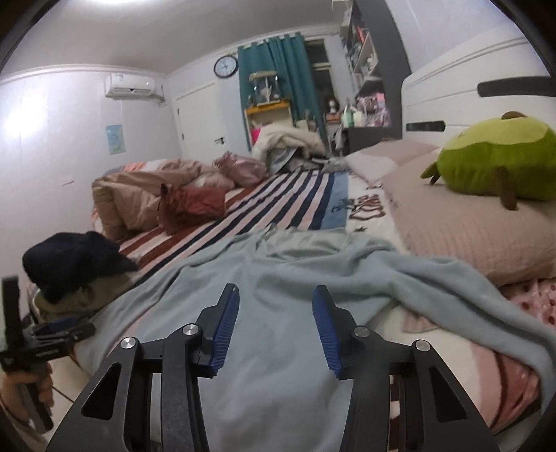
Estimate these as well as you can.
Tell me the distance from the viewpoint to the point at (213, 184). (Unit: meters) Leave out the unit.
1.14

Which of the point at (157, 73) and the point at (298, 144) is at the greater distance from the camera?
point at (157, 73)

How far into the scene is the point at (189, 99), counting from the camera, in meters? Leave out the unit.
2.95

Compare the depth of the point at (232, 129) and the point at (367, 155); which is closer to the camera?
point at (367, 155)

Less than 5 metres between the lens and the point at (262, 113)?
Yes.

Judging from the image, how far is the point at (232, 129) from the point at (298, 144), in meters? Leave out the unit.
1.72

